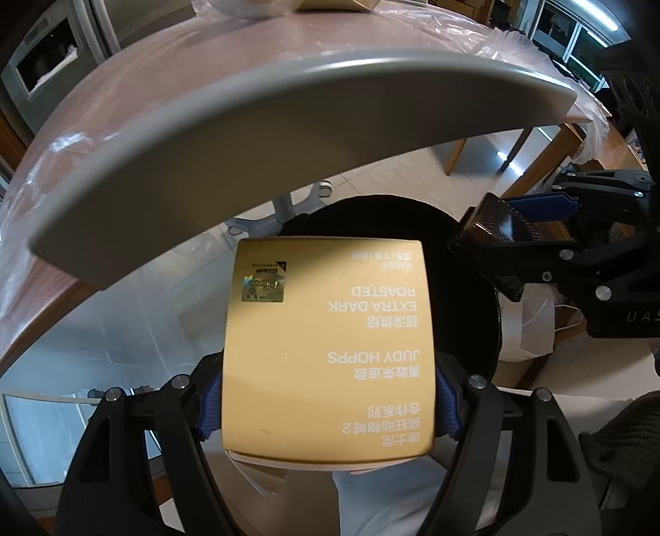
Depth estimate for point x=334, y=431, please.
Around 6.7 centimetres.
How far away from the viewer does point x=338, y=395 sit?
Around 7.2 centimetres.
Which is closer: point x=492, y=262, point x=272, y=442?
Point x=272, y=442.
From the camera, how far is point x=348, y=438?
Around 6.5 centimetres.
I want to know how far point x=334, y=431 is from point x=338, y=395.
Around 1.2 centimetres.
